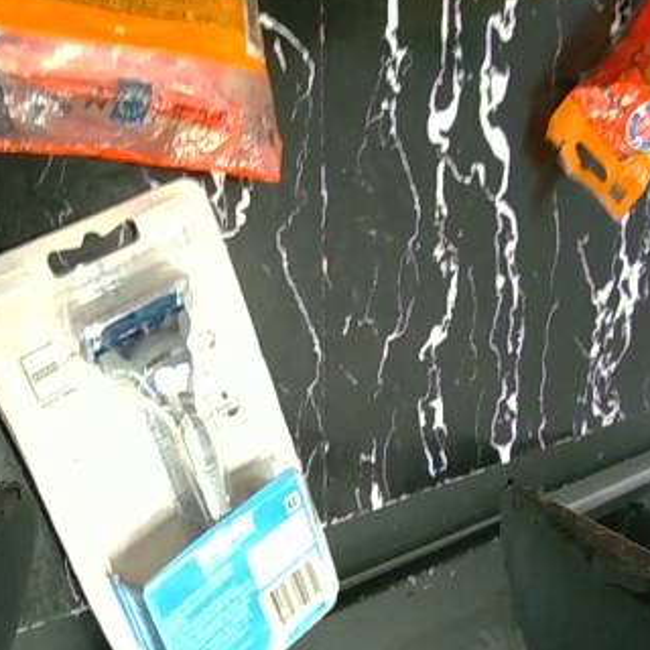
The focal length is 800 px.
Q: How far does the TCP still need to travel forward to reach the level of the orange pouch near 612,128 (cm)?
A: That'd be 30.6cm.
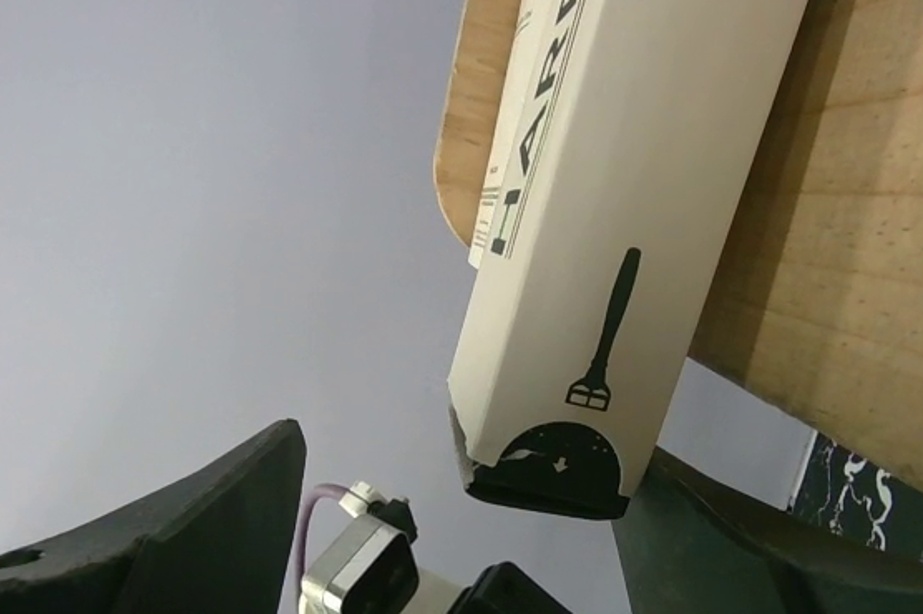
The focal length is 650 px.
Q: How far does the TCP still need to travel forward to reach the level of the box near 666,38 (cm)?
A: That'd be 1.9cm.
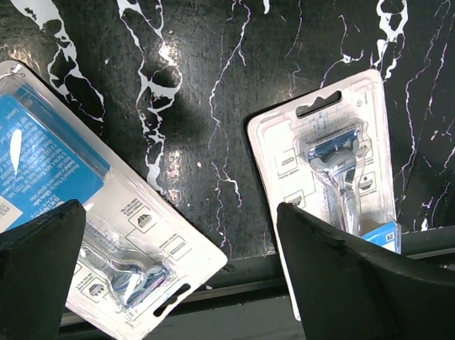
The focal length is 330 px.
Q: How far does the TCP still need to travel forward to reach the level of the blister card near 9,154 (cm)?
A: That'd be 3.2cm.
